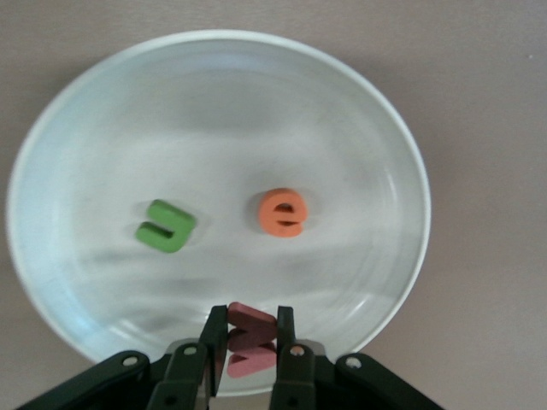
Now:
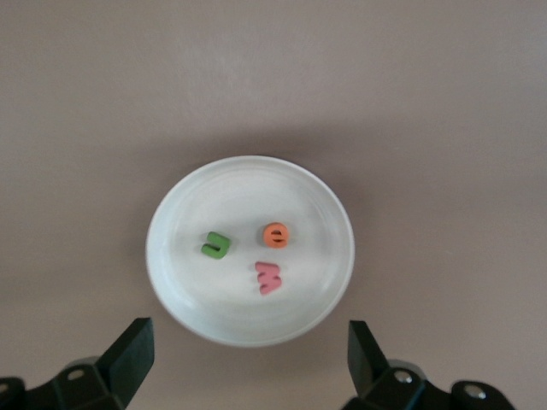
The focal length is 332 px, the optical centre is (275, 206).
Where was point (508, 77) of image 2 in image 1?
out of view
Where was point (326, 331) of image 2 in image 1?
hidden
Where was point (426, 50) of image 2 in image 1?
out of view
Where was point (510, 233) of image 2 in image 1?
out of view
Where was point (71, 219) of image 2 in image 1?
out of view
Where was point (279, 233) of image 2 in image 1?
[290, 210]
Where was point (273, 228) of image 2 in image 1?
[278, 200]
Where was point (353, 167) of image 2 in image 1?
[443, 88]
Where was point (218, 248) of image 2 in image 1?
[170, 233]
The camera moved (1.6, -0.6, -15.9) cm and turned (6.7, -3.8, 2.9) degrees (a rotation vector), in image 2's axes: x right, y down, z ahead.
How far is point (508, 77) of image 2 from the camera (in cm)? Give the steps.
In image 1: out of view, so can't triangulate
Depth ≈ 30.6 cm
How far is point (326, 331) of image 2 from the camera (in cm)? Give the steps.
In image 1: hidden, so can't triangulate
Depth ≈ 37.2 cm
